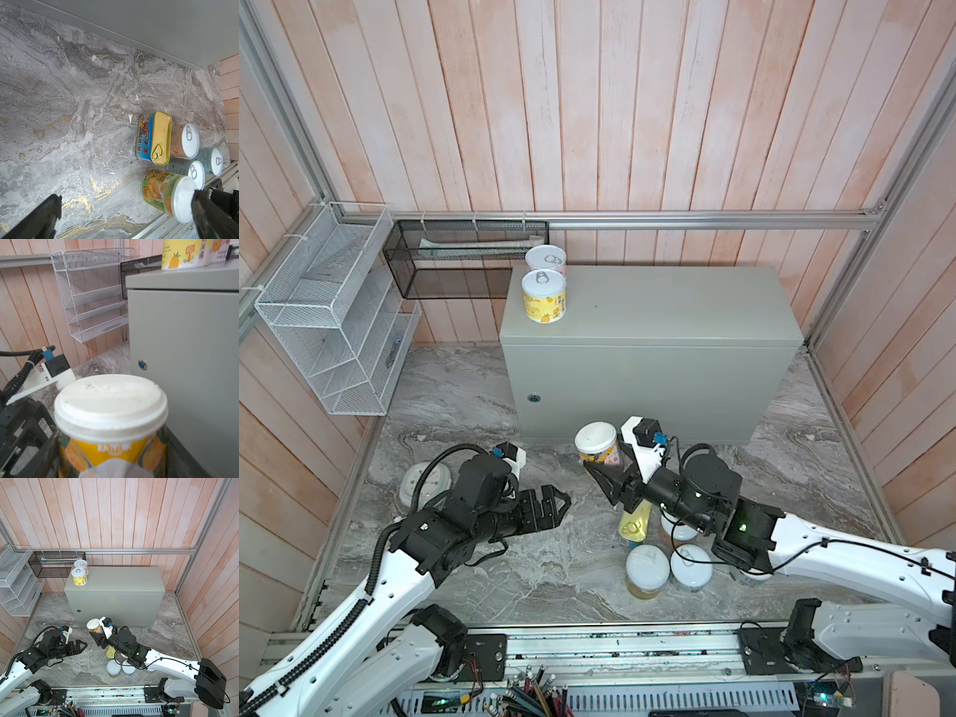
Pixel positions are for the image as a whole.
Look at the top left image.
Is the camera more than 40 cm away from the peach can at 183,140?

no

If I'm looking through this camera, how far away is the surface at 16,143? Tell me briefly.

18.3 cm from the camera.

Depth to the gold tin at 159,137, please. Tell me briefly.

It's 26.4 cm away.

